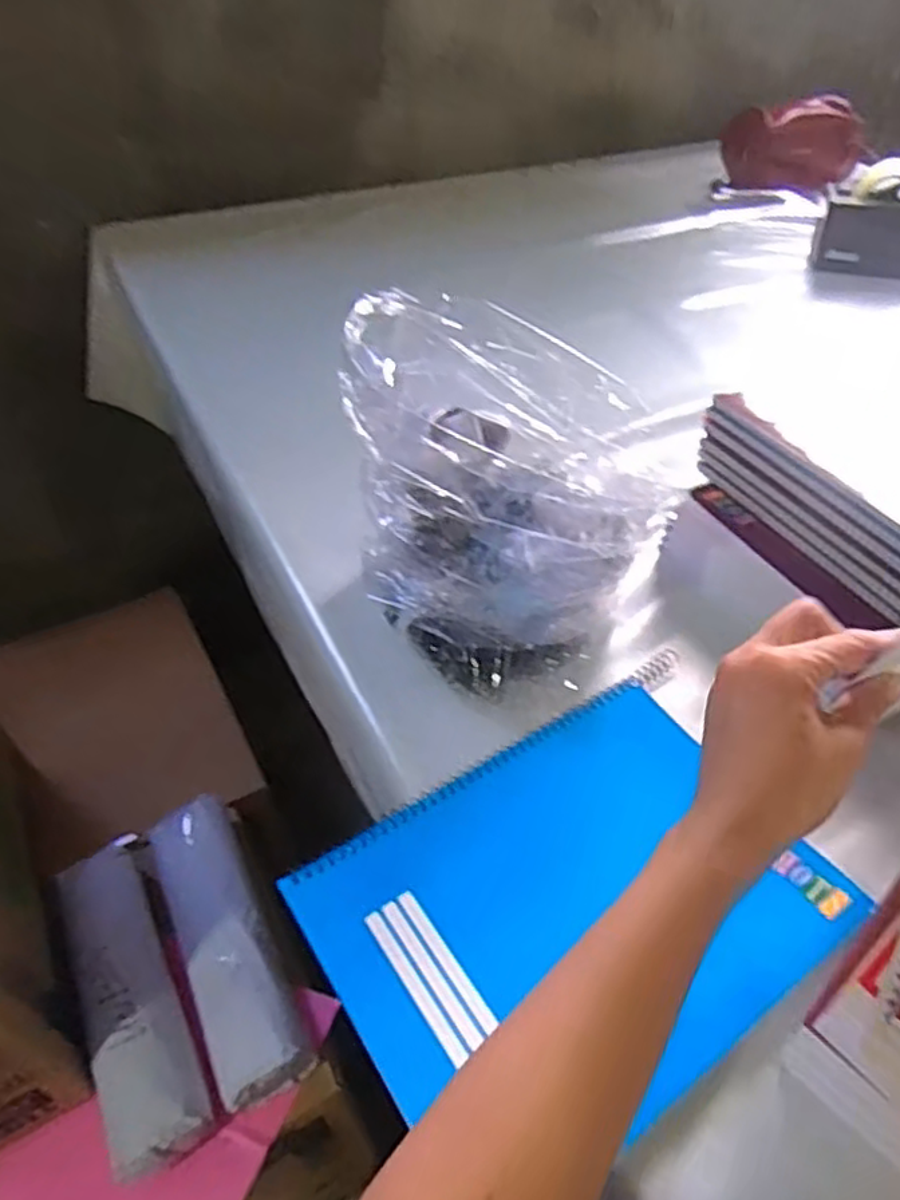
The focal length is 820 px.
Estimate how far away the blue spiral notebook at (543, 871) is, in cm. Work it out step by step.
Edges: (397, 1112), (828, 859)
Physical size ≈ 27.0 cm
Size in pixels = √((828 - 397)² + (1112 - 859)²) = 500 px
Distance from the camera = focal length × physical size / size in pixels = 820 × 27.0 / 500 = 44.3 cm
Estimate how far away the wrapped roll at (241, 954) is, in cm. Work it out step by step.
Edges: (180, 807), (275, 1092)
Physical size ≈ 29.1 cm
Size in pixels = √((275 - 180)² + (1092 - 807)²) = 300 px
Distance from the camera = focal length × physical size / size in pixels = 820 × 29.1 / 300 = 79.5 cm
